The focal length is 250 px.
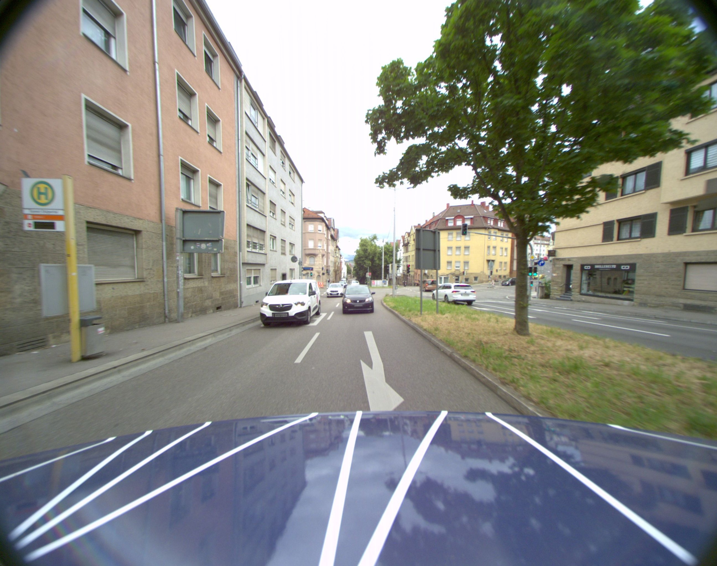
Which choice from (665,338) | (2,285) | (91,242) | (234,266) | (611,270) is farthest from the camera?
(611,270)

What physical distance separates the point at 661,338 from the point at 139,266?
15860mm

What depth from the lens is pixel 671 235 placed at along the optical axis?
14.5 metres

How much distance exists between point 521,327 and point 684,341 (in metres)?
5.64

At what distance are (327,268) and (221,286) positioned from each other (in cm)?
4881

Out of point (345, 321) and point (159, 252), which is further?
point (345, 321)

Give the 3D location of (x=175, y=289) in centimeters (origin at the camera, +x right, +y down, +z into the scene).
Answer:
(-654, 14, 894)

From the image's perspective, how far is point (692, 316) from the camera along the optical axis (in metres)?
12.5

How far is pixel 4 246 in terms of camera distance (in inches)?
187

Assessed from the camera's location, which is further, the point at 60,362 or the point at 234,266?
the point at 234,266

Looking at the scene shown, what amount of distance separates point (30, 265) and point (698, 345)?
615 inches

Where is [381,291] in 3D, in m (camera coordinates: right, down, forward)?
(3.03, 0.87, 35.89)

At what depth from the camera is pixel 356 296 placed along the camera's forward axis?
13.0 metres

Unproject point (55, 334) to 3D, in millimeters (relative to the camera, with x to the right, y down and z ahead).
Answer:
(-6734, 1086, 5568)

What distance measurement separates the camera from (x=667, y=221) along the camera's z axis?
48.5ft

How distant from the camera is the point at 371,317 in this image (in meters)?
12.0

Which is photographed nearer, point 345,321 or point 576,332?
point 576,332

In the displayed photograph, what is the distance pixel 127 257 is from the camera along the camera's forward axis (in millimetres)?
7559

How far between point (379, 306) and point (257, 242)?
30.2 ft

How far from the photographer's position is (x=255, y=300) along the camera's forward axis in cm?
1684

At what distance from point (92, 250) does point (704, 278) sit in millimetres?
26049

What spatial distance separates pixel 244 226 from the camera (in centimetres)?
1454

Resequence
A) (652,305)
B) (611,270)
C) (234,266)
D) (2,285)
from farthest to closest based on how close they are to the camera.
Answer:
1. (611,270)
2. (652,305)
3. (234,266)
4. (2,285)
